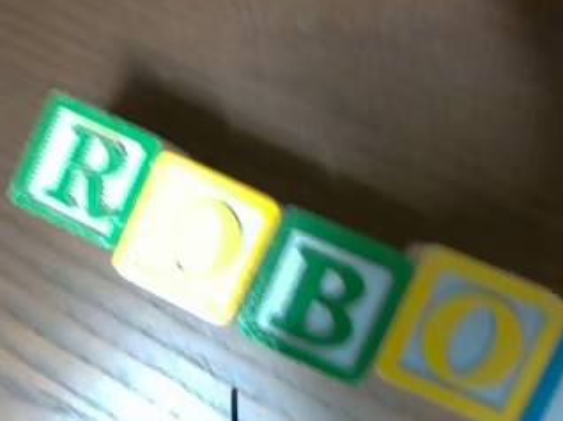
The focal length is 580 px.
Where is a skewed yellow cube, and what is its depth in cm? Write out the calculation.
Pixel: (202, 225)
Endpoints: (166, 299), (224, 176)
Span in pixels = sqrt((224 - 166)^2 + (299 - 176)^2) = 136 px
Physical span: about 3.0 cm
Distance = focal length * physical span / span in pixels = 580 * 3.0 / 136 = 12.8 cm
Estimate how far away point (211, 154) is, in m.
0.156
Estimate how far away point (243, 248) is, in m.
0.125
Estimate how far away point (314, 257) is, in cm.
12.2
